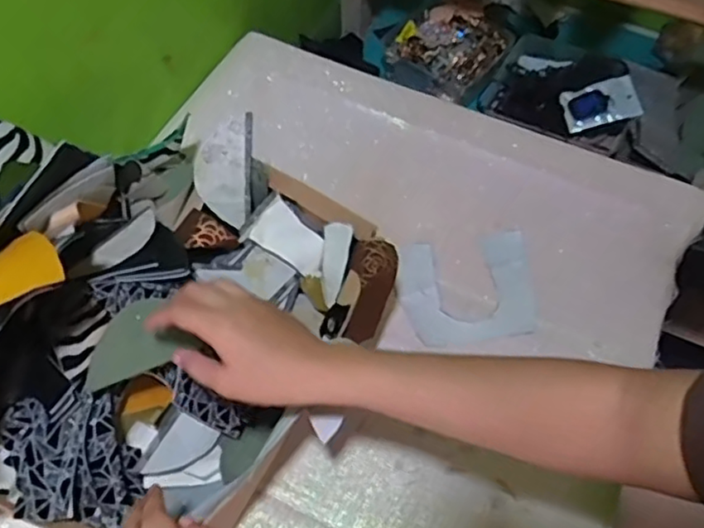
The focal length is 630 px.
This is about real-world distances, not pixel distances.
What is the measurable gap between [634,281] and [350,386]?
1.313 feet

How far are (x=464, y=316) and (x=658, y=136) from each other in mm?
436

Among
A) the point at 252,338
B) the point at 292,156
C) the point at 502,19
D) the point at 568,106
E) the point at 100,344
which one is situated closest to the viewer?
the point at 252,338

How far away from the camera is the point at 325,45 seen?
3.462 feet

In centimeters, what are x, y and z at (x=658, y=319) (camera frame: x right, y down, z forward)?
(31.8, 5.7, 65.2)

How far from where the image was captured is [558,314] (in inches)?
25.50

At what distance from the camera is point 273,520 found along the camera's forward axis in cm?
54.0

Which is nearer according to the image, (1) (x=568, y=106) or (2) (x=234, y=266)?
(2) (x=234, y=266)

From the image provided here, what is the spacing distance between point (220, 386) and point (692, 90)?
84.3 cm

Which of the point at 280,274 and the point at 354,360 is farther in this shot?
the point at 280,274

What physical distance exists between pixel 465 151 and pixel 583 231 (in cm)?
16.2

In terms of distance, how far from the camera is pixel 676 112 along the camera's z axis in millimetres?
898

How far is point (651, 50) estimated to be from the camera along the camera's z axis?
1.03 m

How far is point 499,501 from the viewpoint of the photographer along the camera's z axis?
1.799 feet

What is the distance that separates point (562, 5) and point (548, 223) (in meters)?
0.55

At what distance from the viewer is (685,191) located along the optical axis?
0.71 meters

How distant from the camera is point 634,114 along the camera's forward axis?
84.4 centimetres

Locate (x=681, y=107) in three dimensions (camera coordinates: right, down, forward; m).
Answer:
(0.470, -0.224, 0.898)

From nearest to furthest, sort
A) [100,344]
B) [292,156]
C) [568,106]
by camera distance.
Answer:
[100,344] < [292,156] < [568,106]

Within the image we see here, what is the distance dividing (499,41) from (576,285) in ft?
1.47

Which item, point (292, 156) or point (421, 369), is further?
point (292, 156)

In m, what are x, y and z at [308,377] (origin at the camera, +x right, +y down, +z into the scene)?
(-0.029, 0.077, 0.423)

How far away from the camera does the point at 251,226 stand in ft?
1.95
